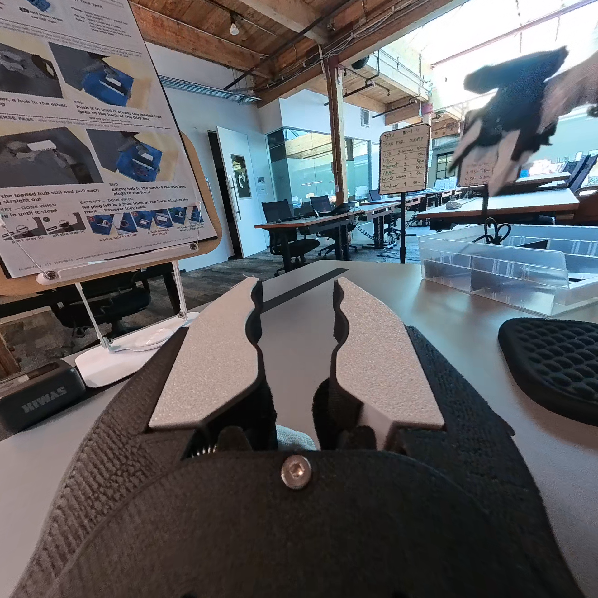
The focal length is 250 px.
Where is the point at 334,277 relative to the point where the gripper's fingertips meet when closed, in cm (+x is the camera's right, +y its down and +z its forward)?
(10.5, -5.3, 58.3)

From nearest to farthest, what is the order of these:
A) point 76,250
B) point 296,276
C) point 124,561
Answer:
point 124,561 → point 76,250 → point 296,276

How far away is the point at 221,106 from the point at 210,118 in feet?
1.24

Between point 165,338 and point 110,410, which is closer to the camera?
point 110,410

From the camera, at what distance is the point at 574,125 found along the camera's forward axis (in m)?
4.02

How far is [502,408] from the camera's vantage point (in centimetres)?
24.0

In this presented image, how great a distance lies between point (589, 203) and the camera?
4.478 ft

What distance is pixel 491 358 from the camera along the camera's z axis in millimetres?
310

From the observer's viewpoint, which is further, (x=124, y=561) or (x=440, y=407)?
(x=440, y=407)

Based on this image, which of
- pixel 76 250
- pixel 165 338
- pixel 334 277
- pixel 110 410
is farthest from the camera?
pixel 334 277

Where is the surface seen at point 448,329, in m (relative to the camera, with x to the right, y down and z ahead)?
(0.227, 0.047, 0.381)

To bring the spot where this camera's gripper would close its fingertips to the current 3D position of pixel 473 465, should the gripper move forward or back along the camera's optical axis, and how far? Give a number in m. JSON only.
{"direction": "back", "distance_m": 0.090}

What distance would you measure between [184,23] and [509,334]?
5330 millimetres

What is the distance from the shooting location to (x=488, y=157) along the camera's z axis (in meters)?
1.19

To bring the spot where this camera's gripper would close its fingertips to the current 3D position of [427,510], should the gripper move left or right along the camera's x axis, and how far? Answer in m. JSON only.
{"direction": "right", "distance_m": 0.023}

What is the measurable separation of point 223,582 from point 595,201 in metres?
2.15

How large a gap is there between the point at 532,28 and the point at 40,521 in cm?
735.3

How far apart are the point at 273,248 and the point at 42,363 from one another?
2403 millimetres

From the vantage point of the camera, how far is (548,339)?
296mm

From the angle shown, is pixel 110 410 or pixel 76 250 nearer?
pixel 110 410

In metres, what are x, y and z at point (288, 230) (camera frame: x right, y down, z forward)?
(-0.115, -0.760, 2.763)

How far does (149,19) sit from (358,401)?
5.15 m

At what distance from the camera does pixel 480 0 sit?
3.63 meters

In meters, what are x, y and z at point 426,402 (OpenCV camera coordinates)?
(0.034, 0.027, 0.066)

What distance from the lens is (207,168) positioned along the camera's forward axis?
4.70m

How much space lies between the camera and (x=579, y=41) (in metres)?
4.09

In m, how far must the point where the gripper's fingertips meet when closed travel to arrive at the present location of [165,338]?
0.41
